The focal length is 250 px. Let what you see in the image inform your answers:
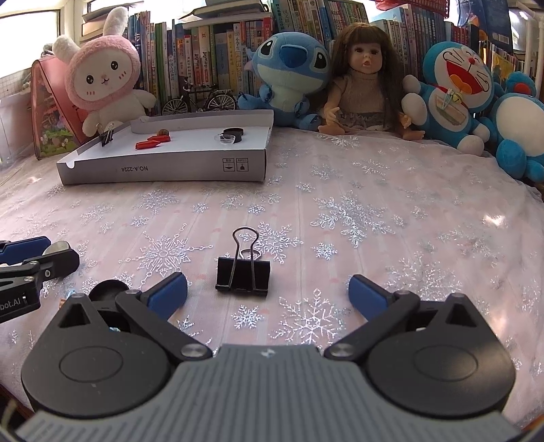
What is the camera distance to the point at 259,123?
0.440 metres

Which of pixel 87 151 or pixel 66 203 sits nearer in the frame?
pixel 66 203

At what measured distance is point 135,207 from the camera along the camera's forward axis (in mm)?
229

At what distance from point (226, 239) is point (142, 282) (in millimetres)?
71

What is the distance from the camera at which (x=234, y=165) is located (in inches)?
10.02

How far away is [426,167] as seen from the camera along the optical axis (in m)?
0.300

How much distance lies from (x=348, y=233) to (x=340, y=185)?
80mm

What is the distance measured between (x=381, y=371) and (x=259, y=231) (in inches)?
6.36

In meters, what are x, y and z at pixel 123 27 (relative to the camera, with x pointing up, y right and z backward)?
(0.399, -0.305, -0.355)

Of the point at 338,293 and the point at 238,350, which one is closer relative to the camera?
the point at 238,350

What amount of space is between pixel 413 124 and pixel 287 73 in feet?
0.830

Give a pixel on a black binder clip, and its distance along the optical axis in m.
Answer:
[243, 275], 0.153 m

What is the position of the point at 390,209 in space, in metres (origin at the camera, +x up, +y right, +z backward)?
(0.006, 0.117, -0.224)

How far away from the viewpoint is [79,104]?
0.367 m

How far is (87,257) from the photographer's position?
0.170 m

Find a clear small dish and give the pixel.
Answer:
(225, 138)

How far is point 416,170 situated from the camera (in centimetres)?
29.3

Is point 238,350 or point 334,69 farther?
point 334,69

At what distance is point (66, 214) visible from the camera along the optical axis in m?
0.221
